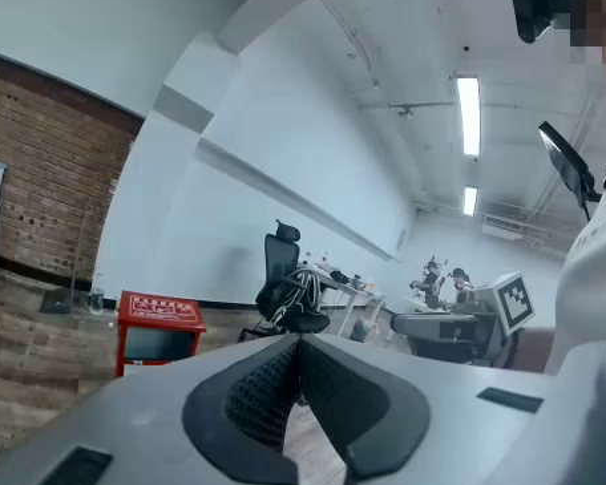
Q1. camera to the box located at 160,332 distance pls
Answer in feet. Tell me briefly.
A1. 2.3 feet or so.

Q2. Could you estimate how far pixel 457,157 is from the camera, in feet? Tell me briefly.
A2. I'd say 9.5 feet.

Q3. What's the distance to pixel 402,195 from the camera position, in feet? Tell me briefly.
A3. Roughly 14.5 feet from the viewpoint.

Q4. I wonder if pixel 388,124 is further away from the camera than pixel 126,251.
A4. yes

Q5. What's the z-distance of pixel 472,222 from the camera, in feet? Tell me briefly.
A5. The camera is 14.9 feet from pixel 472,222.

